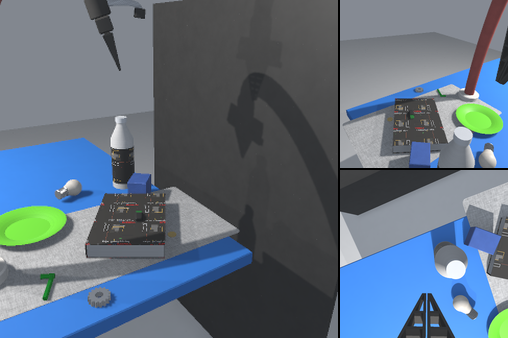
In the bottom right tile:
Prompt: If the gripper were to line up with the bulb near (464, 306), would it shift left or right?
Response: Right

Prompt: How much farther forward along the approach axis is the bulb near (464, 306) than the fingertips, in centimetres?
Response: Approximately 21.4 centimetres

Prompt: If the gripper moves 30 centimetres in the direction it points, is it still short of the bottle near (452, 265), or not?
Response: No

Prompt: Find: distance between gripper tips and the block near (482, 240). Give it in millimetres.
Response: Approximately 290 millimetres

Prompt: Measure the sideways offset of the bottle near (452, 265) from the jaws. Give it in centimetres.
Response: Right 4.0 centimetres

